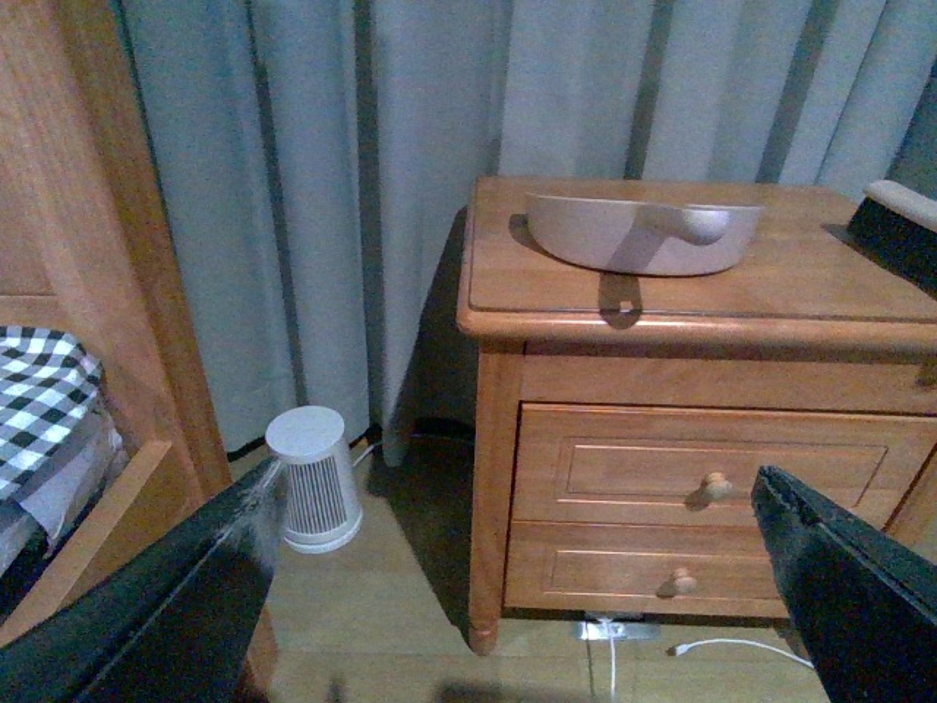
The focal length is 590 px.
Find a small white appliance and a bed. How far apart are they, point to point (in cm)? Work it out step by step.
Small white appliance: at (312, 478), depth ≈ 79.2 cm
Bed: at (44, 396), depth ≈ 34.2 cm
Difference in the image plane ≈ 14.6 cm
Depth difference = 79.2 − 34.2 = 45.0 cm
Straight-line distance = √(difference in the image plane² + depth difference²) = √(14.6² + 45.0²) = 47.3 cm
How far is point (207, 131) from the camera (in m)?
0.73
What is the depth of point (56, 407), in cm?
34.1
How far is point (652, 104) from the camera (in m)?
0.74
